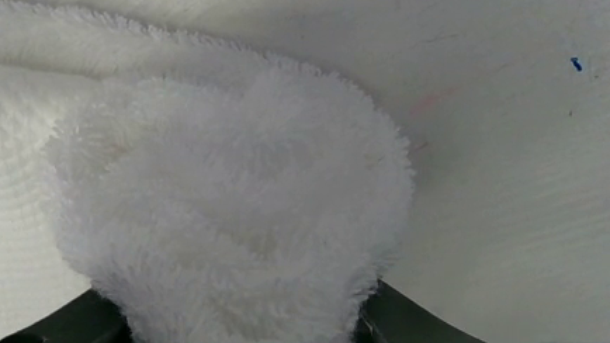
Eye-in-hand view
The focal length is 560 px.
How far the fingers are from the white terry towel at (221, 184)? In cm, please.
3.4 centimeters
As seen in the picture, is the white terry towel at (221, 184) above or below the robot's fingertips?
above
